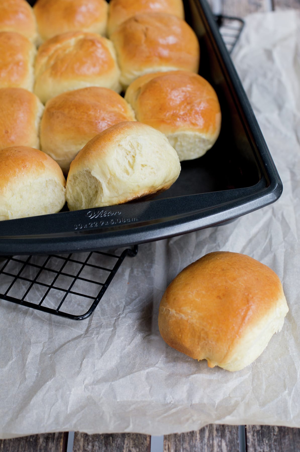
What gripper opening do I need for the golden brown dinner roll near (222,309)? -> roughly 2.8 inches
